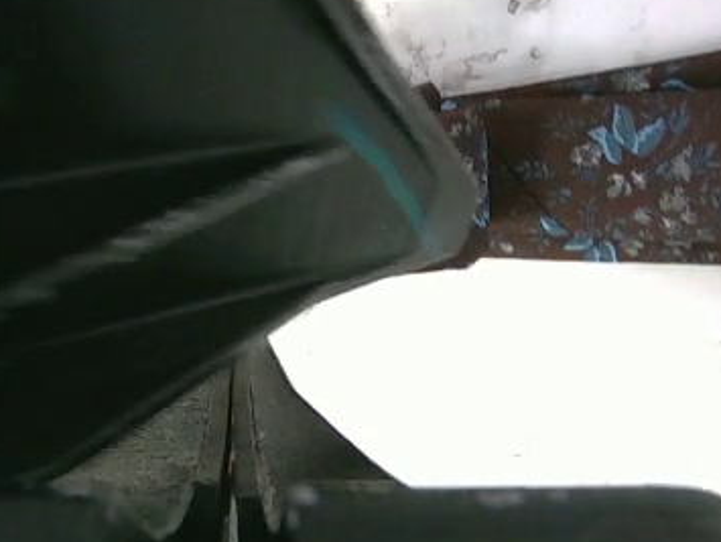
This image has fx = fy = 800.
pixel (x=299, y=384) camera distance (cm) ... 26.0
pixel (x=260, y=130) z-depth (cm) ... 8.4
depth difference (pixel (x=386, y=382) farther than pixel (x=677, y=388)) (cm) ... 4.2
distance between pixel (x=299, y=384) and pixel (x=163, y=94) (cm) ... 19.5
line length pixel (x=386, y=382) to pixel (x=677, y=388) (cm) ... 7.9
